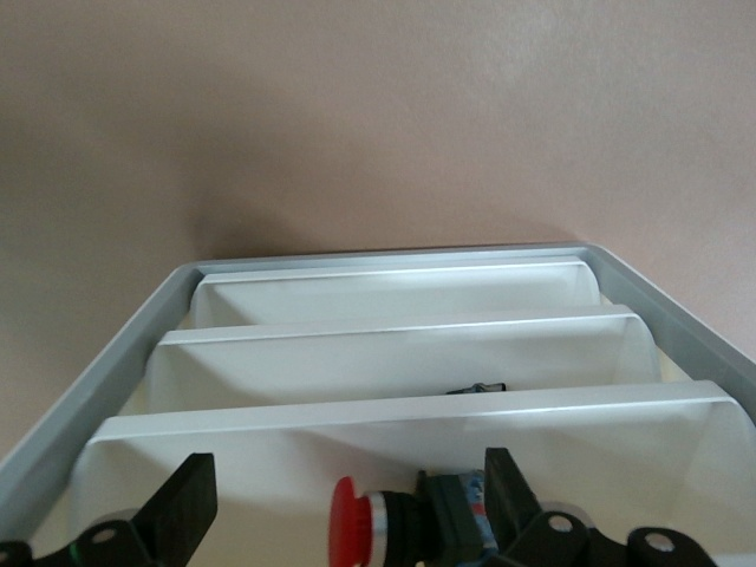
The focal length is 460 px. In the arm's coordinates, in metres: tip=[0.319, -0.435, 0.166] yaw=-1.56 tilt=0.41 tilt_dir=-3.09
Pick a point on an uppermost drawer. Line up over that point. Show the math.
Uppermost drawer: at (415, 415)
Spot straight below the gripper: (353, 435)
Error right in the image ≈ 0.023 m
Error up in the image ≈ 0.007 m
Image right, in the arm's axes = (cos(yaw), sin(yaw)) = (cos(-1.56), sin(-1.56)) = (0.011, -1.000)
Image up, in the arm's axes = (-sin(yaw), cos(yaw)) = (1.000, 0.011)
Move = error right × image right + error up × image up = 0.023 × (0.011, -1.000) + 0.007 × (1.000, 0.011) = (0.007, -0.023) m
Goal = tip + move = (0.319, -0.435) + (0.007, -0.023) = (0.326, -0.458) m
Distance to move = √(0.007² + (-0.023)²) = 0.024 m
Lined up already (within 0.02 m)? 0.024 ≥ 0.02, so no
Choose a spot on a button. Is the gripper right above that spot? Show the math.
Button: at (390, 525)
Spot straight below the gripper: (353, 435)
Error right in the image ≈ 0.013 m
Error up in the image ≈ -0.023 m
Image right, in the arm's axes = (cos(yaw), sin(yaw)) = (cos(-1.56), sin(-1.56)) = (0.011, -1.000)
Image up, in the arm's axes = (-sin(yaw), cos(yaw)) = (1.000, 0.011)
Move = error right × image right + error up × image up = 0.013 × (0.011, -1.000) + (-0.023) × (1.000, 0.011) = (-0.023, -0.013) m
Goal = tip + move = (0.319, -0.435) + (-0.023, -0.013) = (0.296, -0.448) m
Distance to move = √((-0.023)² + (-0.013)²) = 0.026 m
Lined up (within 0.02 m)? 0.026 ≥ 0.02, so no
